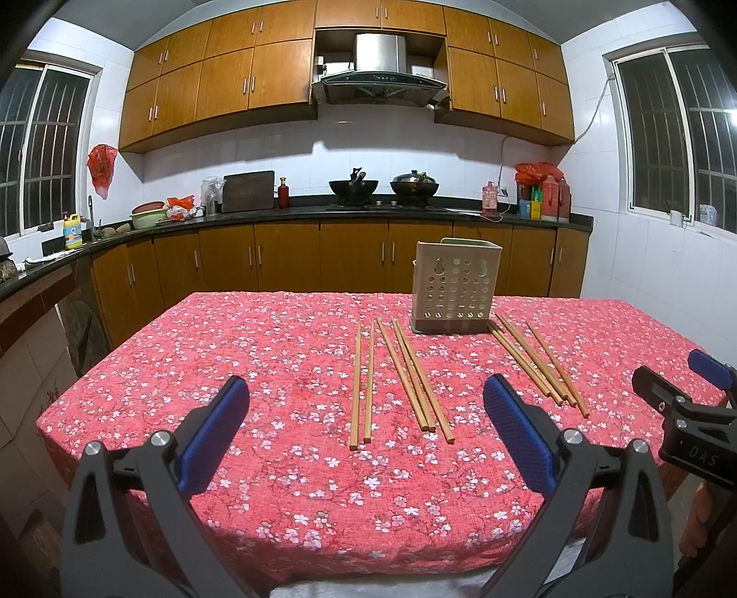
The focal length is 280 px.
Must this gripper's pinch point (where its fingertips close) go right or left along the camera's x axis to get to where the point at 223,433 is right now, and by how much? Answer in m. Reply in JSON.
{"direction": "left", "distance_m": 0.050}

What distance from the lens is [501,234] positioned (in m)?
1.58

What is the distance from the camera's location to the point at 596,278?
157.6 centimetres

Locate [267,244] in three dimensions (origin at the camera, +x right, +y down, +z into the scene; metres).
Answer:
(-0.565, -0.319, 1.516)

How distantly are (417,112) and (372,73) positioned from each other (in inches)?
24.20

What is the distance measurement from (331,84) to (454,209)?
1284 mm

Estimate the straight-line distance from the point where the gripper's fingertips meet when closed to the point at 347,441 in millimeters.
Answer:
140

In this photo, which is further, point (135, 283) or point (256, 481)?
point (135, 283)

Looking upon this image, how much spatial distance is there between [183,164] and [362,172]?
1.57 metres

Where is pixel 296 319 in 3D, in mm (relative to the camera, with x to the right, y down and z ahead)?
(-123, 34, 484)

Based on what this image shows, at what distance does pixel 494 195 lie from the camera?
6.361ft

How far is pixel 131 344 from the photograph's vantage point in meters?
0.35

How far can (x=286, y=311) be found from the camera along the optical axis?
51.6 cm

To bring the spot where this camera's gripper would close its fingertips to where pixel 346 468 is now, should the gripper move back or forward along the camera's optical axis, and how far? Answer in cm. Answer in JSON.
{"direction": "forward", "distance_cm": 7.3}

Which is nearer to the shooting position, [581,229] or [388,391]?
[388,391]

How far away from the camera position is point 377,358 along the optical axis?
0.37 metres

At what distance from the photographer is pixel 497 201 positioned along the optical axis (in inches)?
80.87

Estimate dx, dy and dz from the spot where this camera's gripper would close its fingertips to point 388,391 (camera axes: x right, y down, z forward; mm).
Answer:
(23, 67, 175)

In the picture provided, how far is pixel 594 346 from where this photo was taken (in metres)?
0.38

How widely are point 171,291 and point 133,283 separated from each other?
1.058ft

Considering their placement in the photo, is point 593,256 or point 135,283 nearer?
point 135,283

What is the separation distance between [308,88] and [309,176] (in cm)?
68.4

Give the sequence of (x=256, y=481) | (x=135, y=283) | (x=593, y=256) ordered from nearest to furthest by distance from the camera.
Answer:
1. (x=256, y=481)
2. (x=135, y=283)
3. (x=593, y=256)

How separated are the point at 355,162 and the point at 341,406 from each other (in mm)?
1982

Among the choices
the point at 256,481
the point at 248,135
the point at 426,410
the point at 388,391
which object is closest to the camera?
the point at 256,481

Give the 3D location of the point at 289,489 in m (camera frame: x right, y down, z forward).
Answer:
(-0.061, 0.147, 0.178)

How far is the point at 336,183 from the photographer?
64.74 inches
